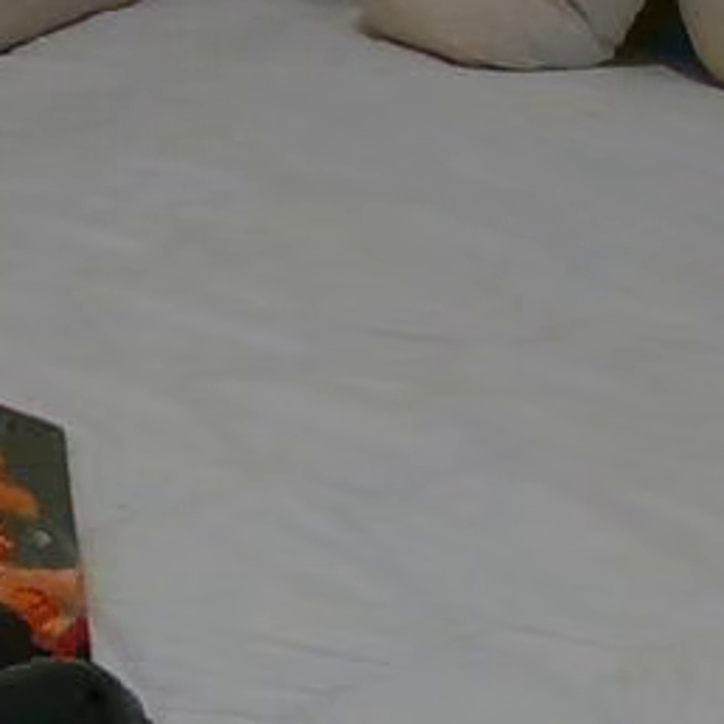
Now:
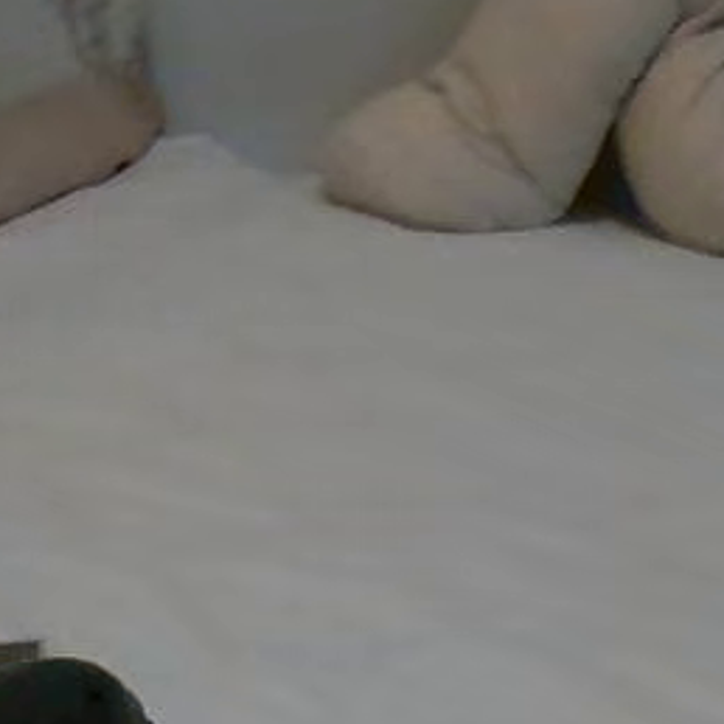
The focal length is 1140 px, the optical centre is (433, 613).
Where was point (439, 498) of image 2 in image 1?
[478, 335]
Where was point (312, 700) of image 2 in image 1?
[347, 525]
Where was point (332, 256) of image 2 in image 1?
[370, 90]
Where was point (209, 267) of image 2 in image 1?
[241, 96]
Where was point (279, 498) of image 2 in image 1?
[314, 328]
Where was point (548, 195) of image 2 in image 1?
[598, 33]
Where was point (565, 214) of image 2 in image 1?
[615, 55]
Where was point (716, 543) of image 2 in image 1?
out of view
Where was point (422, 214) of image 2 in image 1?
[465, 49]
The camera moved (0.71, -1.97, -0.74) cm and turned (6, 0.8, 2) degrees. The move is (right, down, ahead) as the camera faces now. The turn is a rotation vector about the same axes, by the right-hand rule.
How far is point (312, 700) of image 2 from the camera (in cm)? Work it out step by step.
In image 1: (347, 525)
Lens distortion: small
Corrected for the turn = (347, 525) rotated by (-6, -0.8, -2) degrees = (330, 648)
Disparity in y = 648 - 700 = -52 px
Pixels from centre = 648 - 613 = 35 px
Depth = (focal length · move down - pixels from centre · move ahead) / disparity = (1140 · (-1.97) - 35 · (-0.74)) / (-52) = (-2245.8 - (-25.9)) / (-52) = -2219.9 / (-52) = 42.7 cm
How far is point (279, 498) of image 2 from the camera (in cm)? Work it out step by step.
In image 1: (314, 328)
Lens distortion: small
Corrected for the turn = (314, 328) rotated by (-6, -0.8, -2) degrees = (293, 456)
Disparity in y = 456 - 498 = -42 px
Pixels from centre = 456 - 613 = -157 px
Depth = (focal length · move down - pixels from centre · move ahead) / disparity = (1140 · (-1.97) - (-157) · (-0.74)) / (-42) = (-2245.8 - 116.18) / (-42) = -2361.98 / (-42) = 56.2 cm
